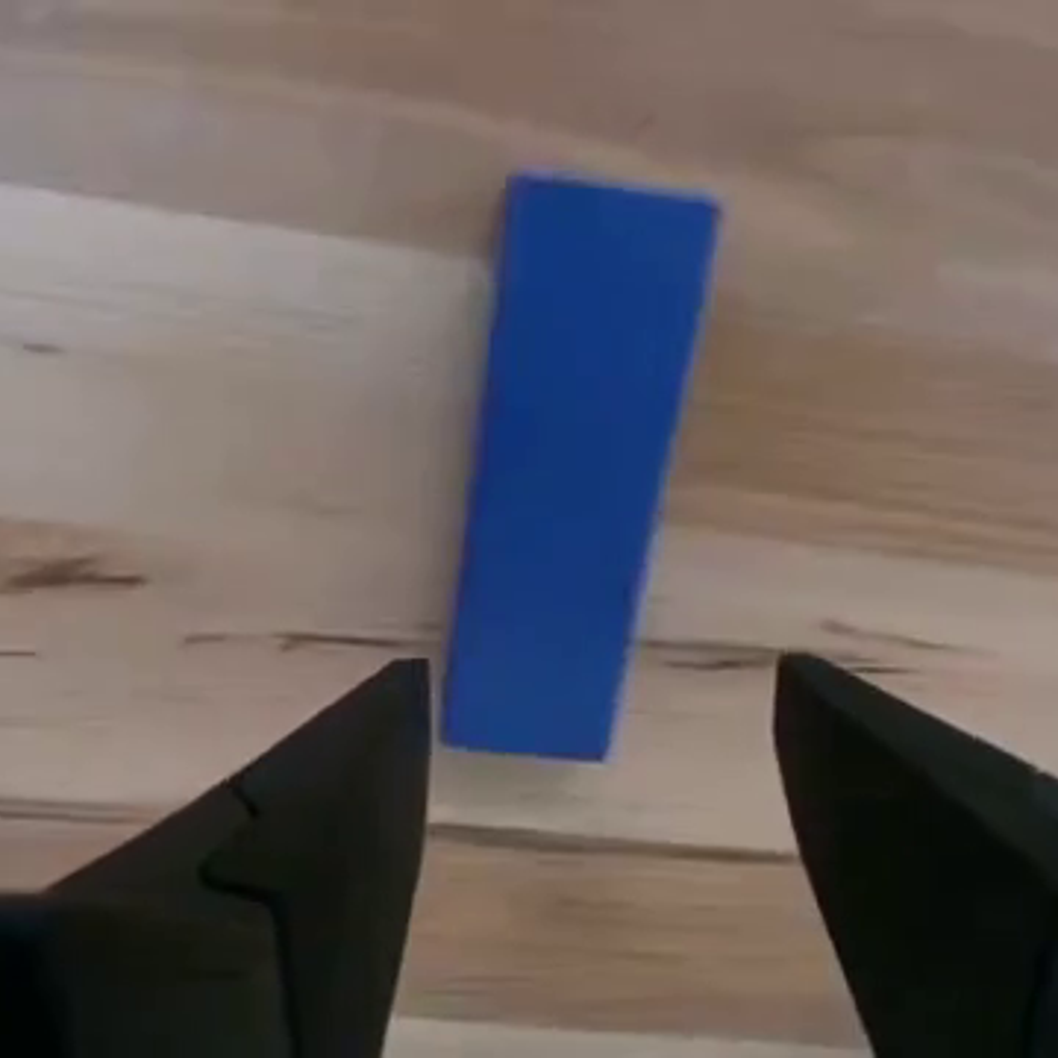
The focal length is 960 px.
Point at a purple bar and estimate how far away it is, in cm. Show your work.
Pixel: (577, 465)
Endpoints: (539, 757), (615, 186)
Apparent size = √((615 − 539)² + (757 − 186)²) = 576 px
Actual size ≈ 8.3 cm
Distance = focal length × actual size / apparent size = 960 × 8.3 / 576 = 13.8 cm
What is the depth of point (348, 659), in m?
0.147
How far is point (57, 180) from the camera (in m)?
0.119
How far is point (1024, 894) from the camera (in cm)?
6.1
